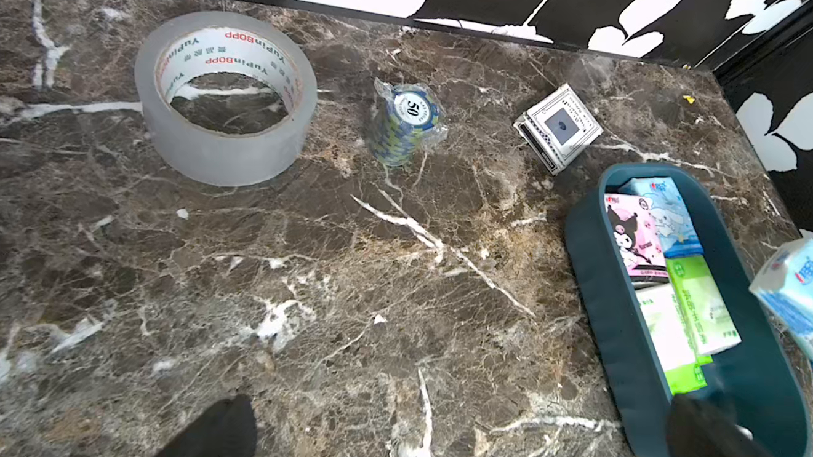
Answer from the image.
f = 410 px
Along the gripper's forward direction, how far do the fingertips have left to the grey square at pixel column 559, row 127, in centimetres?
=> 34.2
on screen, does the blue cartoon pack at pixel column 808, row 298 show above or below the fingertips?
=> above
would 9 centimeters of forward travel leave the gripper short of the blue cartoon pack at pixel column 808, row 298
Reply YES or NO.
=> YES
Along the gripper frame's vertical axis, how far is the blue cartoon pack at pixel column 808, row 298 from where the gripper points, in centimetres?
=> down: 9.8
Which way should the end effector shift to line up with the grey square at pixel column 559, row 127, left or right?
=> right
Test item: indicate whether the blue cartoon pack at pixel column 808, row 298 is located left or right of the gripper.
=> right
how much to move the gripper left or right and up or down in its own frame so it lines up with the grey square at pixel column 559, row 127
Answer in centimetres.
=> right: 9.4; down: 5.6
